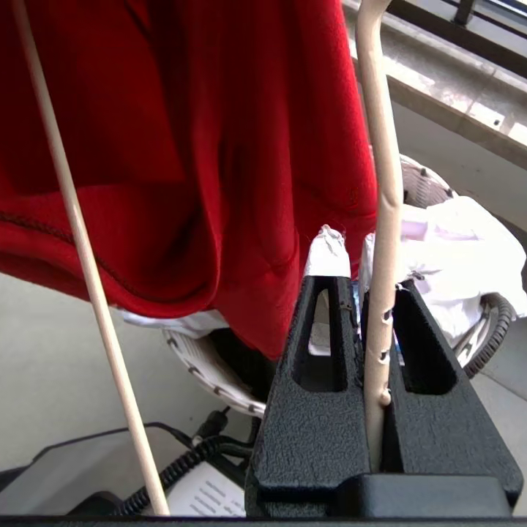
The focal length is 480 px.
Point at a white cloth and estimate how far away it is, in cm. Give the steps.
Location: (462, 255)
Opposite edges: (435, 204), (480, 316)
Apparent size = sqrt((480 - 435)**2 + (316 - 204)**2) = 121 px
Actual size ~ 13.4 cm
Depth = focal length * actual size / apparent size = 480 * 13.4 / 121 = 53.2 cm
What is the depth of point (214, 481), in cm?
54.4
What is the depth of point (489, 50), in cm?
66.6
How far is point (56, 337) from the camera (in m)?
0.871
